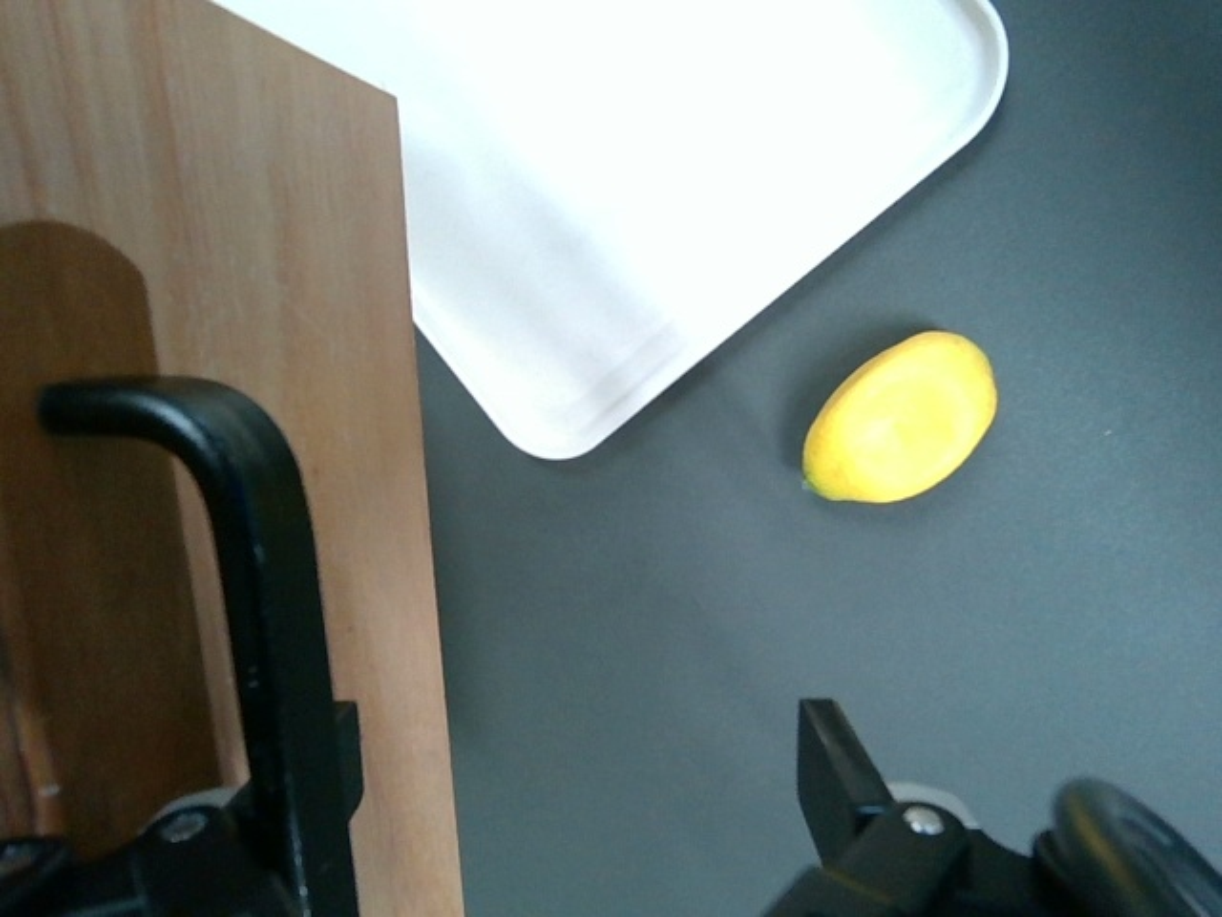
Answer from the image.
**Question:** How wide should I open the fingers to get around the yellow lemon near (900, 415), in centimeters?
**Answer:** roughly 5.6 cm

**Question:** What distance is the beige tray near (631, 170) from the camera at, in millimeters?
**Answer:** roughly 329 mm

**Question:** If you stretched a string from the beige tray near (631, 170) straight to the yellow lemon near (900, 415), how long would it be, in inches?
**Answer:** roughly 6.3 in

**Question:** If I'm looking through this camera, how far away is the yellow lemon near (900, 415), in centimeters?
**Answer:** roughly 28.8 cm

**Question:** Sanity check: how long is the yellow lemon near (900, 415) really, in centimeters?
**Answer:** roughly 8.4 cm

